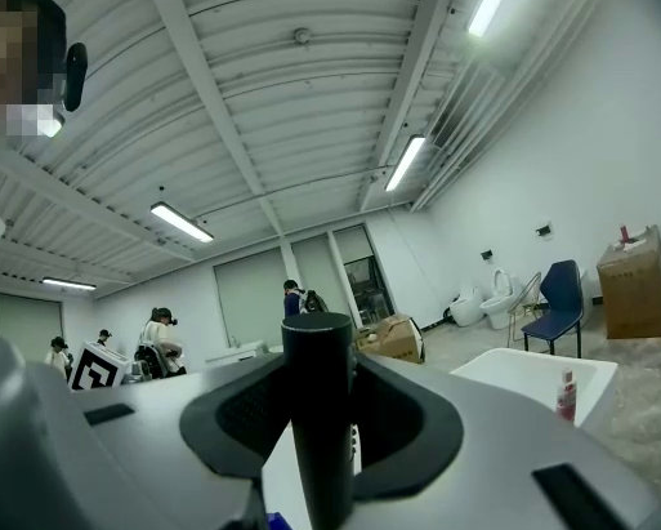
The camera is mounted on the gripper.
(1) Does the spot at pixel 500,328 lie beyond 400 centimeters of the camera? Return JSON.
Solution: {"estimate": false}
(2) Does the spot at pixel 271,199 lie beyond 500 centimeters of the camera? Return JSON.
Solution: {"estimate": false}
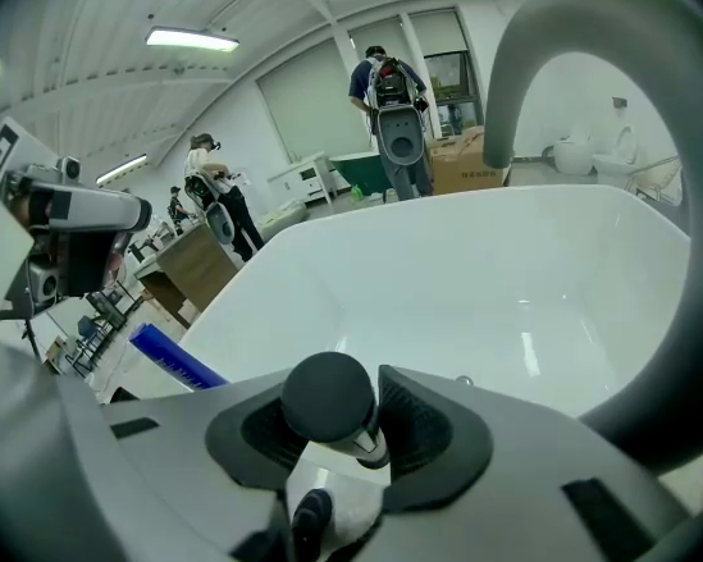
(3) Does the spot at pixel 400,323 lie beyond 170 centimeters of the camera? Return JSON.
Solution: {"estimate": false}
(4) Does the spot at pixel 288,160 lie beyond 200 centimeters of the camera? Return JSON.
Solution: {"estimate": true}
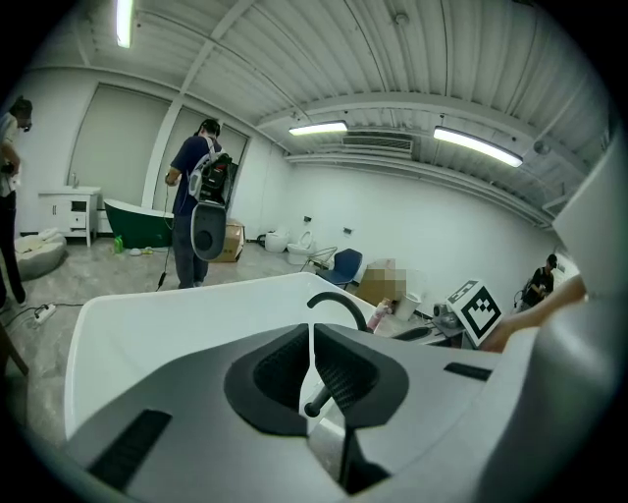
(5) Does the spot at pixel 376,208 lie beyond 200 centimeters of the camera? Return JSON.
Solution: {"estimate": true}
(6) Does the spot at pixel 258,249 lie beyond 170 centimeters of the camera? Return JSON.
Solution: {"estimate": true}
